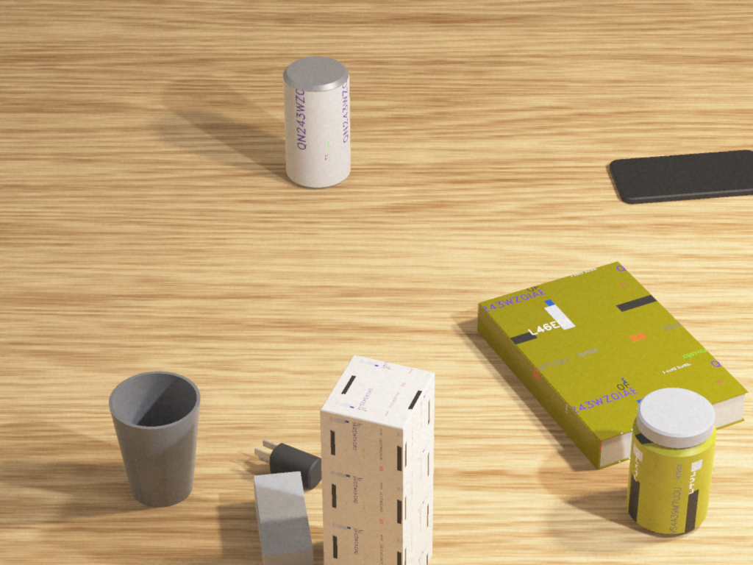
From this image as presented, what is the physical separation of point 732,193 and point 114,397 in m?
0.724

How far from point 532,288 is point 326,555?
1.352 feet

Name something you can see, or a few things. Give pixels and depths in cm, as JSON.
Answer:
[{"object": "plug", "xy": [292, 463], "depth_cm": 179.3}, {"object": "box", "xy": [378, 465], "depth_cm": 160.1}]

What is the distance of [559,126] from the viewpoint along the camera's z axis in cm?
226.9

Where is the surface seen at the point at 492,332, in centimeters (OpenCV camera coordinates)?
(10.6, 4.5, 194.8)

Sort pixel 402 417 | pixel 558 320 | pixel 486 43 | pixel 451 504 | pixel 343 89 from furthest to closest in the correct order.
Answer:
pixel 486 43
pixel 343 89
pixel 558 320
pixel 451 504
pixel 402 417

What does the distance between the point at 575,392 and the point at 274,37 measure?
0.743 meters

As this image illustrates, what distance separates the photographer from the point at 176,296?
6.648ft

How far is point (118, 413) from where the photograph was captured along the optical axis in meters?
1.768

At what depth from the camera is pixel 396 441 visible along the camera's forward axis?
1.580 m

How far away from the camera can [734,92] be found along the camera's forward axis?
7.628ft

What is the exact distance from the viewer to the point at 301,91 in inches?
82.90

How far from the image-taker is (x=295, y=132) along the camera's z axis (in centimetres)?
213.9

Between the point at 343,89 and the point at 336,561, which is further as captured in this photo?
the point at 343,89

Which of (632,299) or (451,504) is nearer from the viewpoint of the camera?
(451,504)

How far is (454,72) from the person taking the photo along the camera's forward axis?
2.363 metres

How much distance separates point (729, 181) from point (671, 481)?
0.538 meters

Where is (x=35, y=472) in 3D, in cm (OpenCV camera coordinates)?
(-29.1, 16.2, 182.2)
